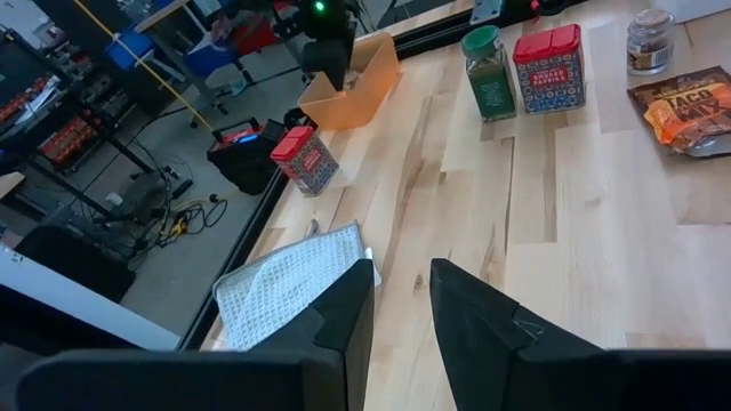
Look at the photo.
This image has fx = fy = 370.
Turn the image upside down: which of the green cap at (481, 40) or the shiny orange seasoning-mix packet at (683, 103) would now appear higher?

the shiny orange seasoning-mix packet

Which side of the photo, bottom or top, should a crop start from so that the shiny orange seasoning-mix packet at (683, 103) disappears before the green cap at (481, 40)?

bottom

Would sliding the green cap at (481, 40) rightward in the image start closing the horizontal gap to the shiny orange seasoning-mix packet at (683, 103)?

yes

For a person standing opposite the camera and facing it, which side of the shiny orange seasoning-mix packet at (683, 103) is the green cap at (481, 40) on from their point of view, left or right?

right

